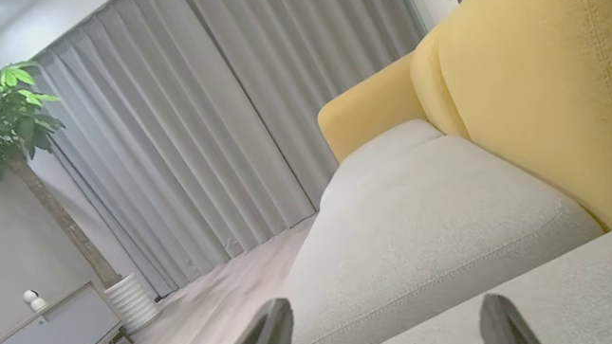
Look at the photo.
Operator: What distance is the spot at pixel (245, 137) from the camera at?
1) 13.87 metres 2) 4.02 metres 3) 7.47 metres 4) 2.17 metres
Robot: 2
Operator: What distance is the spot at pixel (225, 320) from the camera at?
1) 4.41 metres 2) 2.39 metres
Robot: 2
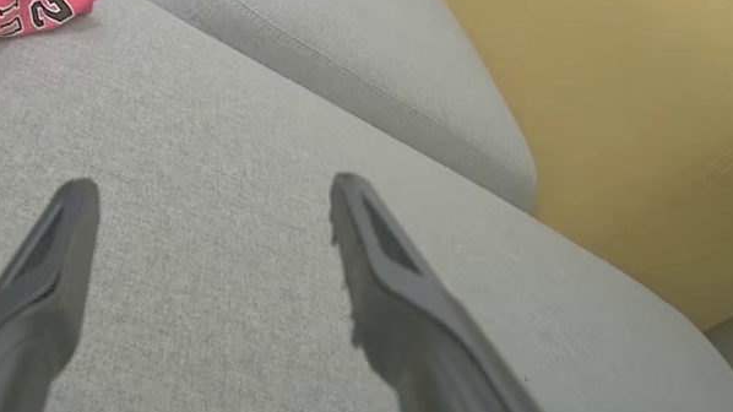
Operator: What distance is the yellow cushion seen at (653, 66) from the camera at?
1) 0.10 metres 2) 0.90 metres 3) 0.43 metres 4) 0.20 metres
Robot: 2
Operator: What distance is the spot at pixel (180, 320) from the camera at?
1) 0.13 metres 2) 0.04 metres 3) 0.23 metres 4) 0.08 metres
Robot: 3
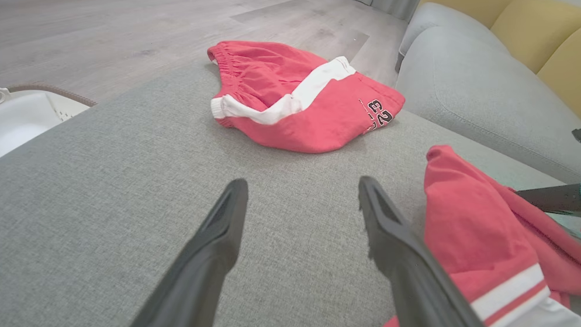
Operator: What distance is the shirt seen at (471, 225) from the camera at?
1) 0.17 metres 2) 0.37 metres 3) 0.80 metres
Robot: 1
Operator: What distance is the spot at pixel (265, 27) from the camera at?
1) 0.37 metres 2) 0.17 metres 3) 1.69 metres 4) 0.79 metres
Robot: 3
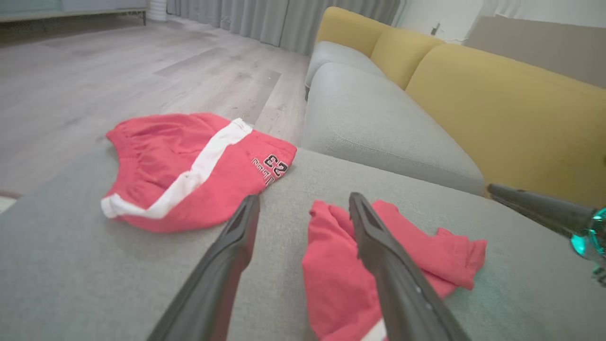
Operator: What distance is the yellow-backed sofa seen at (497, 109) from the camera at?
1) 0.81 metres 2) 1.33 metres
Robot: 1
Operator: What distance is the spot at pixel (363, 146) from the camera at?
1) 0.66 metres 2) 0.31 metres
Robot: 1
